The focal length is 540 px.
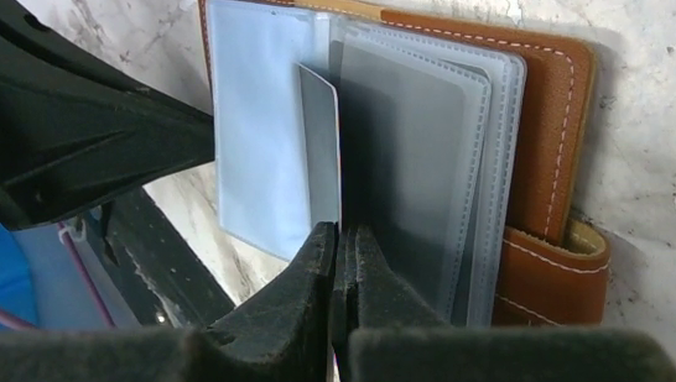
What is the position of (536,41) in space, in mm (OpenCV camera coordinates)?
(43, -33, 113)

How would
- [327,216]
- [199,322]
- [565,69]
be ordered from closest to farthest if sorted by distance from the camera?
[565,69] → [327,216] → [199,322]

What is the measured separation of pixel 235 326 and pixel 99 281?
16.86 inches

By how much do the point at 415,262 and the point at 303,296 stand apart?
64 millimetres

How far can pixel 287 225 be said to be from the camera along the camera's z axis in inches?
7.91

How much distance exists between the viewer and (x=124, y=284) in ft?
1.344

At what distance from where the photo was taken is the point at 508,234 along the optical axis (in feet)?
0.420

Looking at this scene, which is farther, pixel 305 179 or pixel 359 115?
pixel 305 179

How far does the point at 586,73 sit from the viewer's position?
0.348 feet

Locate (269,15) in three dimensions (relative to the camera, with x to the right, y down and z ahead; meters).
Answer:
(-0.022, -0.057, 0.174)

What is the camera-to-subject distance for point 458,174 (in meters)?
0.132

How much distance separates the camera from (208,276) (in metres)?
0.296

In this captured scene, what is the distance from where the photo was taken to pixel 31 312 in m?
0.723

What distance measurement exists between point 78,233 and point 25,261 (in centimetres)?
28.1

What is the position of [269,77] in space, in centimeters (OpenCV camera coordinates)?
(-2.3, -3.9, 18.4)

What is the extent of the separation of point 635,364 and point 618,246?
0.096 metres

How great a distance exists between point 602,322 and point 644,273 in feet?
0.057

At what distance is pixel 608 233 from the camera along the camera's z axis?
0.118 metres

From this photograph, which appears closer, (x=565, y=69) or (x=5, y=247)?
(x=565, y=69)

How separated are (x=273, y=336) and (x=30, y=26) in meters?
0.177

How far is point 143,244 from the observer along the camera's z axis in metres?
0.361

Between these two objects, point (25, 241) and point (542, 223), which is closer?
point (542, 223)

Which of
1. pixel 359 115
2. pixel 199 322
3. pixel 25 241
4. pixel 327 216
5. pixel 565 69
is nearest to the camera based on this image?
pixel 565 69
